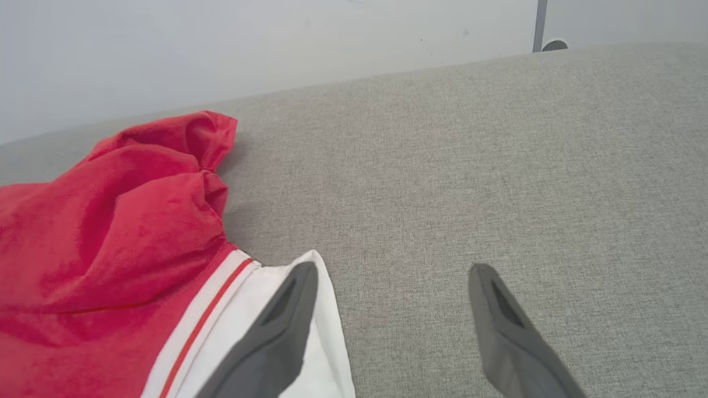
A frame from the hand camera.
I'd like the distance from the camera to pixel column 569, row 340. Report lengths in millimetres. No need to be exact. Format: JSON -> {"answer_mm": 183}
How far off is pixel column 50, row 246 from whoever took this picture? Report lengths in millimetres. No need to be exact. Format: JSON -> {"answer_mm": 224}
Depth of pixel column 618, row 157 from the viewer? Report lengths in millimetres. No need to be exact. Format: JSON -> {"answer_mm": 258}
how far away is pixel column 668, row 364 from the camera in this shot
Report lengths in millimetres. No need to be exact. Format: JSON -> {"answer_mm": 166}
Which is more close to camera, pixel column 562, row 16 or pixel column 491, row 315? Format: JSON -> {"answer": "pixel column 491, row 315"}
Tell me the distance between pixel column 618, row 157 and pixel column 668, row 364. Report lengths in millimetres. No need to be exact. Format: JSON -> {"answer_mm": 148}
Estimate depth: pixel column 527, row 126. Report lengths in millimetres. No need to be exact. Format: JSON -> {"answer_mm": 298}
